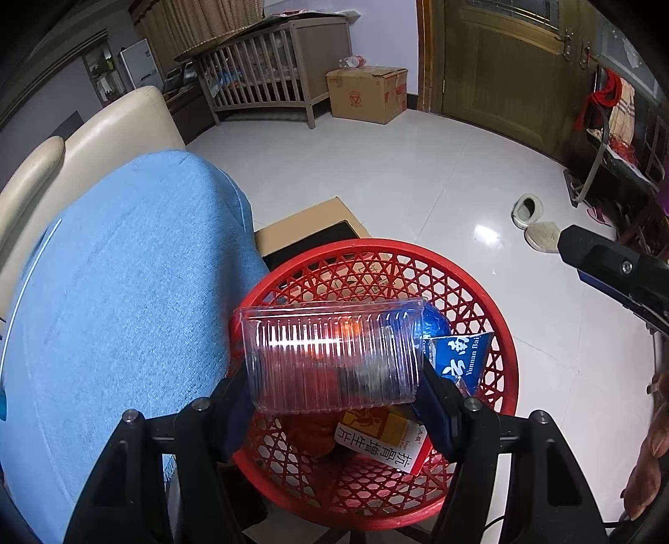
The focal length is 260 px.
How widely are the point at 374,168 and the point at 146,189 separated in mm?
1156

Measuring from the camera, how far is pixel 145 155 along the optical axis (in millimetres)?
393

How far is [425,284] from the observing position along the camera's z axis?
0.814 feet

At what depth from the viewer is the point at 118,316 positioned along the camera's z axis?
170mm

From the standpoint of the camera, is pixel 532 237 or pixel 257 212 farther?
pixel 257 212

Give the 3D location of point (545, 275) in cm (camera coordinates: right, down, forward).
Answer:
(85.2, -4.8, 77.8)

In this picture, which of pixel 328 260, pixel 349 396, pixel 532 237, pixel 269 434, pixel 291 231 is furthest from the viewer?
pixel 532 237

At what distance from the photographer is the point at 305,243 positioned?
40.9cm

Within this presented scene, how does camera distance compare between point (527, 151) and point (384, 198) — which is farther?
point (527, 151)

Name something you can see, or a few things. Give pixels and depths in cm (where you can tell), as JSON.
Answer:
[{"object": "taped cardboard carton", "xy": [366, 94], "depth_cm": 136.8}, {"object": "clear ribbed plastic tray", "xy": [333, 358]}, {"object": "round red plastic lattice basket", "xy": [498, 335], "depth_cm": 17.8}, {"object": "light blue cloth", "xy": [126, 293], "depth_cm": 18.2}, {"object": "wooden slatted crib", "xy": [268, 84], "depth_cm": 141.6}, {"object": "shiny blue foil ball", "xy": [435, 324], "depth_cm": 21.7}]

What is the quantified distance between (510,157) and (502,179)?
366 millimetres

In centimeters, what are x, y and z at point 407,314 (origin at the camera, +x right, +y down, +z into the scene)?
(3.0, 1.1, 10.4)

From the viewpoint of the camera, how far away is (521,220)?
905 mm

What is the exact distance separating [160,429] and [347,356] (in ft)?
0.247

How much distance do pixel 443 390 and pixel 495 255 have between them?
0.987m

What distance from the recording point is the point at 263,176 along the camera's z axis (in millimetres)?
1316

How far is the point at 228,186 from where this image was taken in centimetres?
31.9

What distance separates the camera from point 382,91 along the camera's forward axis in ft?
4.242
